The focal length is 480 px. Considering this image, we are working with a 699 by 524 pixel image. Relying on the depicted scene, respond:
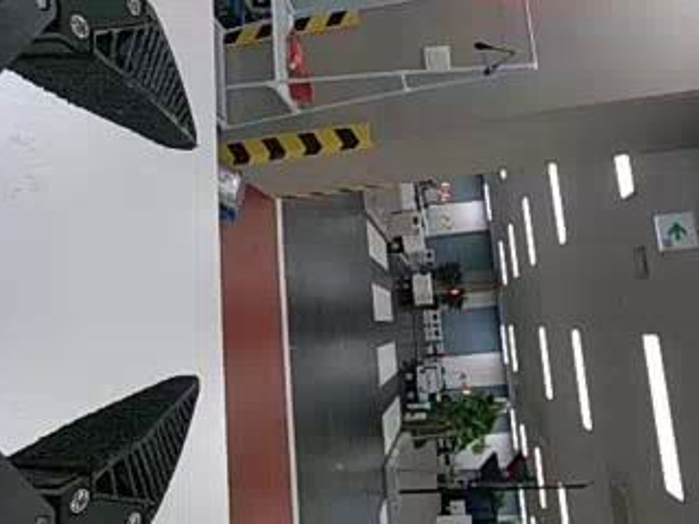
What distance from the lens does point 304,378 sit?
3.62 metres

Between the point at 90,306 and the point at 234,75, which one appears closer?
the point at 90,306

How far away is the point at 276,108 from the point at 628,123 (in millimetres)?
1768

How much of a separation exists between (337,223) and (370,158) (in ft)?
8.95

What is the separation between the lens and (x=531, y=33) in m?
2.01

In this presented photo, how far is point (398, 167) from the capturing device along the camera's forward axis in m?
2.69

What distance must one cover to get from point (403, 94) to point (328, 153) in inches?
18.86

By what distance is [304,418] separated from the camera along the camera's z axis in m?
3.53

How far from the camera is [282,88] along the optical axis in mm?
2077

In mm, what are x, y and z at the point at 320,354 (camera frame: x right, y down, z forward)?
(-243, 788, 4060)

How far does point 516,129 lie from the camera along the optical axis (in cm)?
229.0

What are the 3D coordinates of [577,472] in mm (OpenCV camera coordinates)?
(3349, 3097, 6705)

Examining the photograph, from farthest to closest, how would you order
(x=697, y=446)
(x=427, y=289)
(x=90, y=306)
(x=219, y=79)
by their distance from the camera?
1. (x=427, y=289)
2. (x=697, y=446)
3. (x=219, y=79)
4. (x=90, y=306)

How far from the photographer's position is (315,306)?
162.19 inches

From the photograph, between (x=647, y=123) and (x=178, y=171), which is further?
(x=647, y=123)

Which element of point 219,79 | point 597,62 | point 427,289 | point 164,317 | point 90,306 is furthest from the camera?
point 427,289

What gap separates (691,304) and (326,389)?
2.85 metres

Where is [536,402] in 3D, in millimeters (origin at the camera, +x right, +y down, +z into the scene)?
(3648, 2753, 9004)

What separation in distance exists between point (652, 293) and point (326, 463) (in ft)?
9.73

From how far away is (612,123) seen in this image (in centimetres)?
227.3

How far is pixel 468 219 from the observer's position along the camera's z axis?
34.698 ft

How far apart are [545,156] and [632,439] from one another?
3247 millimetres

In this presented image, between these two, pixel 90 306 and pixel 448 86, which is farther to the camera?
pixel 448 86
